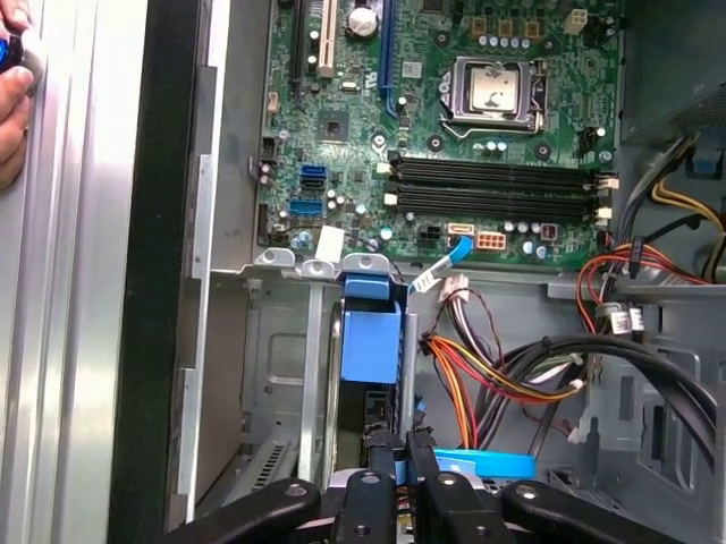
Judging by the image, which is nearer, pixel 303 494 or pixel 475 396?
pixel 303 494

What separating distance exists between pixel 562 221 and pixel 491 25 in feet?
0.49

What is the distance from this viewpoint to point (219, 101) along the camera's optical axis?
0.16 m

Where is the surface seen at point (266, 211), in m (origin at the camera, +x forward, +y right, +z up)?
(0.308, -0.066, 0.045)

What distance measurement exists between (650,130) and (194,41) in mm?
291

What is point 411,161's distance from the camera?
0.31m

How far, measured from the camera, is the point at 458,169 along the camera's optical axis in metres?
0.31

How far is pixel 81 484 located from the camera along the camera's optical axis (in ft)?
1.07

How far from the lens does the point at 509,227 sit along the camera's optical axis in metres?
0.30

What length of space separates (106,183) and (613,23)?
15.16 inches

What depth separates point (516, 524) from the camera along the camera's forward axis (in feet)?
0.35

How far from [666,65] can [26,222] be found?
0.45m

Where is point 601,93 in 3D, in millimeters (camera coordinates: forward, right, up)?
(316, 170, 131)

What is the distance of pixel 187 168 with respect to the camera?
15.6 centimetres

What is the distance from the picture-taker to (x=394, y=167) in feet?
0.99

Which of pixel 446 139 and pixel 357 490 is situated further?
pixel 446 139

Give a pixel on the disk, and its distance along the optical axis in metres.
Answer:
(371, 346), 0.170 metres

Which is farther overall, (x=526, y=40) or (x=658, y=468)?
(x=526, y=40)
